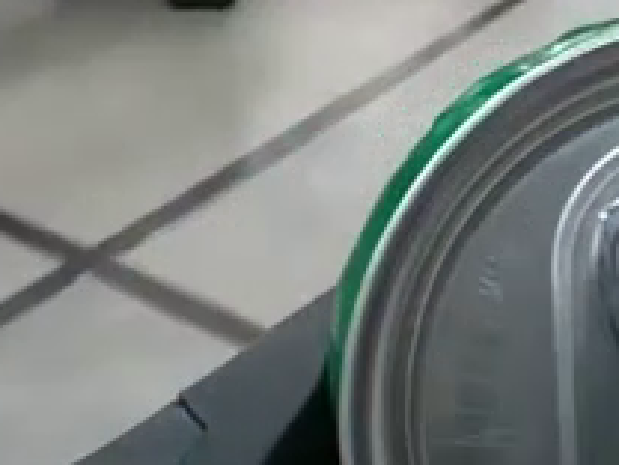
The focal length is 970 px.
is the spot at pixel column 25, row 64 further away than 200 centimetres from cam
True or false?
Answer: true
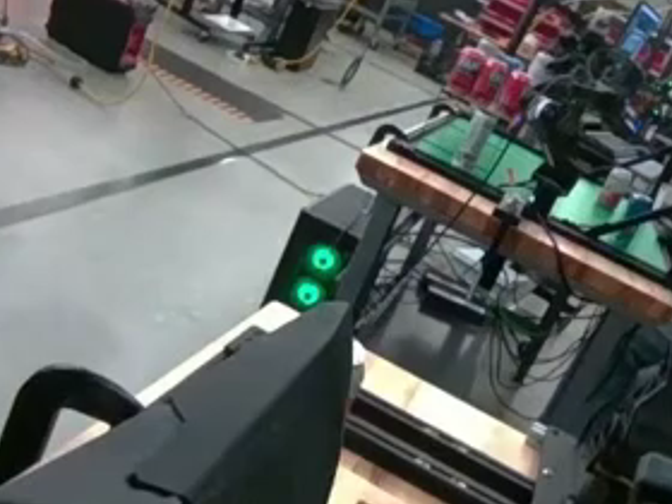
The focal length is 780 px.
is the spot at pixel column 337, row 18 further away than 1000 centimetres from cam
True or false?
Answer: false
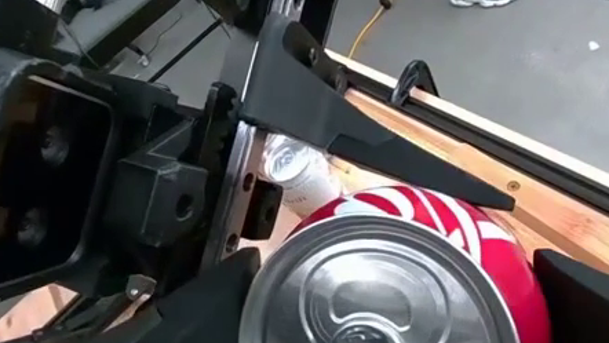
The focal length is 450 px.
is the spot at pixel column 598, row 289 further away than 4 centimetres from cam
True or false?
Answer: true
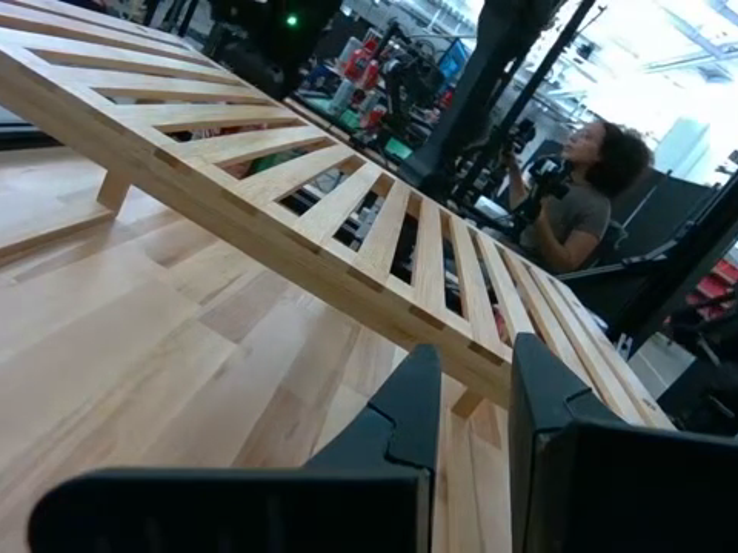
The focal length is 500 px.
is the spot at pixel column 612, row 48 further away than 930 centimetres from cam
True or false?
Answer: false
